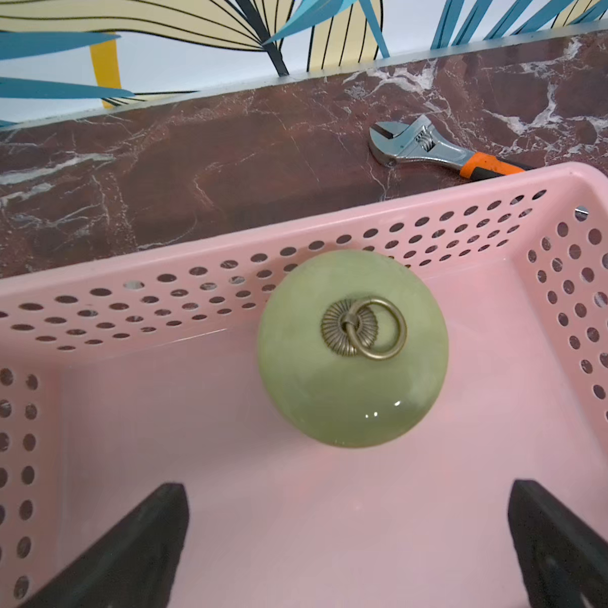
- Suppose the wrench near 430,147 is pushed on its left side, camera view. Does it slide toward the tea canister near 336,401? Return JSON.
- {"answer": "no"}
- When listing objects in order starting from the image's left edge, does the wrench near 430,147 come after or before the gripper? Return JSON.
- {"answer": "after"}
- If pixel size alone were used to judge real size, would that method underestimate or overestimate the wrench near 430,147 relative to the tea canister near 336,401? Return JSON.
- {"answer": "underestimate"}
